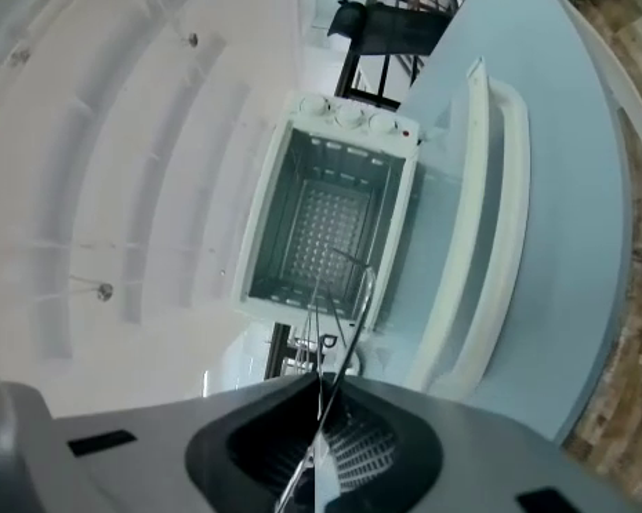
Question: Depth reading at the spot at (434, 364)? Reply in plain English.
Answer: Estimated at 0.13 m.

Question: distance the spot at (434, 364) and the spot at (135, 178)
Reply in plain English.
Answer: Just about 3.68 m.

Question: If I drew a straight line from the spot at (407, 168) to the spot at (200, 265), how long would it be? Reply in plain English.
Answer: The distance is about 4.71 m.

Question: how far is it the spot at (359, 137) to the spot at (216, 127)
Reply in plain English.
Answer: 4.57 m

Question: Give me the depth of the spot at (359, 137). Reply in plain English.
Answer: 0.34 m from the camera.

